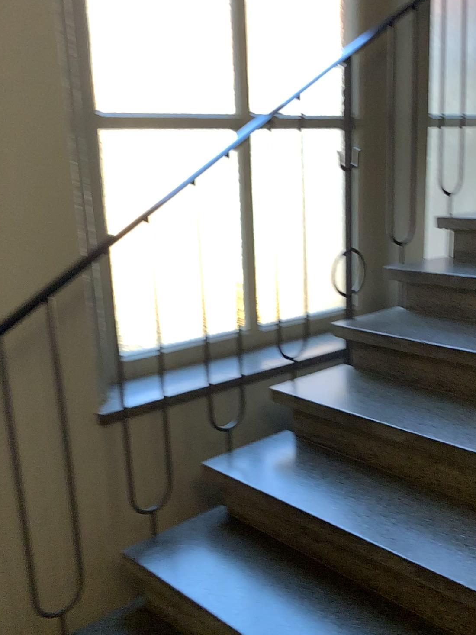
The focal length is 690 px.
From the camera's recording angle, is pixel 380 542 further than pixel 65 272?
No

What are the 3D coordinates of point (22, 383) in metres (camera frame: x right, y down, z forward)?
(-0.63, 0.19, 2.05)

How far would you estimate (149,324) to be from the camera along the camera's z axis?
257 centimetres

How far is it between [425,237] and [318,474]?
4.00 ft

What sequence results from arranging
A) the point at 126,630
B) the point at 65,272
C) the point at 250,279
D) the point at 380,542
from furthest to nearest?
the point at 250,279 → the point at 65,272 → the point at 126,630 → the point at 380,542

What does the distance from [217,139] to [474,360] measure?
4.06 ft

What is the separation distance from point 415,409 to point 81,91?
4.45 feet

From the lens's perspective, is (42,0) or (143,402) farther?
(143,402)

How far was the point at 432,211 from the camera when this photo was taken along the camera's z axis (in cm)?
289

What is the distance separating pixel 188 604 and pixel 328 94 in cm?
208

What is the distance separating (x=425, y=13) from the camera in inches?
114

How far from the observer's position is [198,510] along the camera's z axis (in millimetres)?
2492

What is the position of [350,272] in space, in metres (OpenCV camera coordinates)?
(0.48, -0.19, 2.97)

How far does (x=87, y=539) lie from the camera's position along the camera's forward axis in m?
2.24

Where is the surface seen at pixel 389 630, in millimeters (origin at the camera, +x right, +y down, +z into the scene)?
(348, 717, 1554)

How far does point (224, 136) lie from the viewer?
2616 millimetres

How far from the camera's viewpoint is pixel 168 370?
2.56 m

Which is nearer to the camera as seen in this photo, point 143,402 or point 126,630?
point 126,630

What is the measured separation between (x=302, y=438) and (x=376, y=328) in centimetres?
46

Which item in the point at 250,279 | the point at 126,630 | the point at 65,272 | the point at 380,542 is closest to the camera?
the point at 380,542

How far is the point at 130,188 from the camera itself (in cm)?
243

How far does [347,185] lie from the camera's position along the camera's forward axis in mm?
3017

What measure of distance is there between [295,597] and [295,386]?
0.72 m
